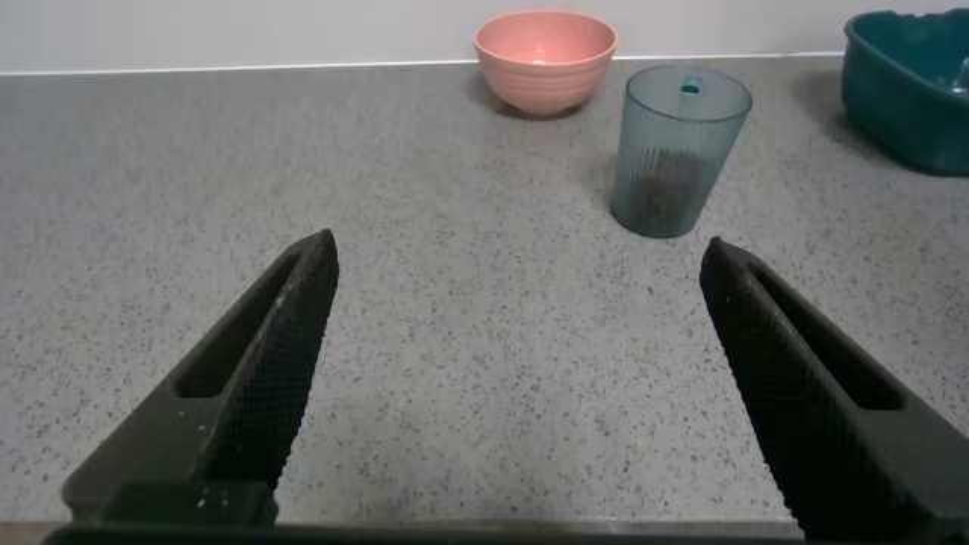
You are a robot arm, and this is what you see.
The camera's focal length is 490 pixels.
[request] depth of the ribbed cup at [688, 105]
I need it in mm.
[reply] Depth: 383 millimeters.
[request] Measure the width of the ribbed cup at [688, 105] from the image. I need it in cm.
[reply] Something like 7 centimeters.
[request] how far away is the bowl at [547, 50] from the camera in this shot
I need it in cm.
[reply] The bowl at [547, 50] sits about 57 centimeters away.
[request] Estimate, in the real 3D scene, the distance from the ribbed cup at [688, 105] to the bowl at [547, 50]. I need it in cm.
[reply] Roughly 24 centimeters in a straight line.
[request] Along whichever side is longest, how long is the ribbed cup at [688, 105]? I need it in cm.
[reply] My estimate is 13 centimeters.
